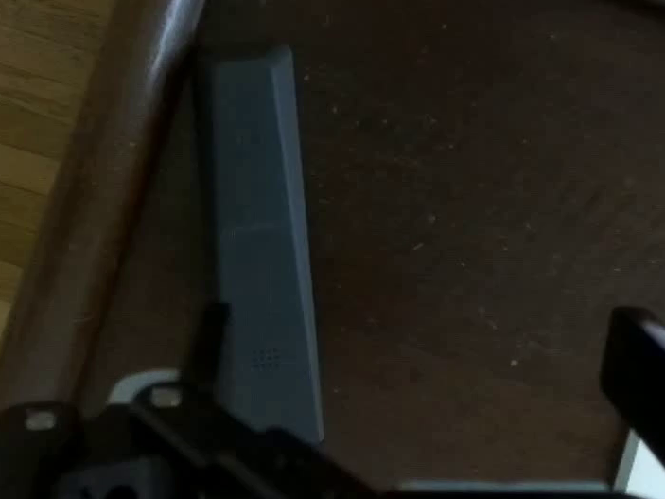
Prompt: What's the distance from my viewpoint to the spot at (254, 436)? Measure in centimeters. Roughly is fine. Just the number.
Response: 10

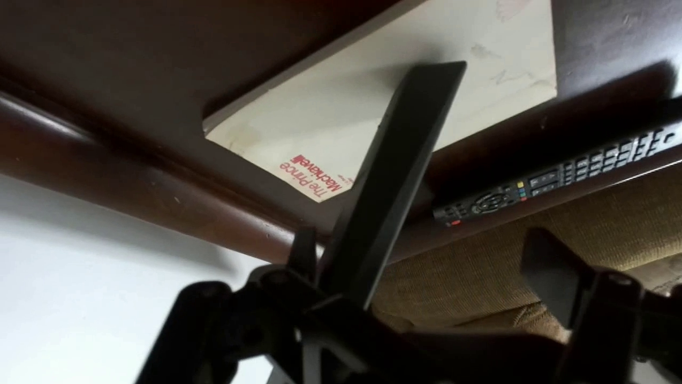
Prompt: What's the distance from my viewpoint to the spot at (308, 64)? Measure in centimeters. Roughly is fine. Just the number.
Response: 20

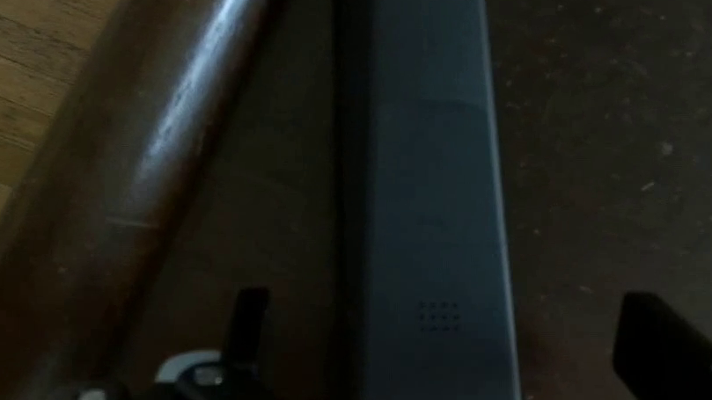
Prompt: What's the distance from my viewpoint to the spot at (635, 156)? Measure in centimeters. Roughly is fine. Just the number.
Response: 21

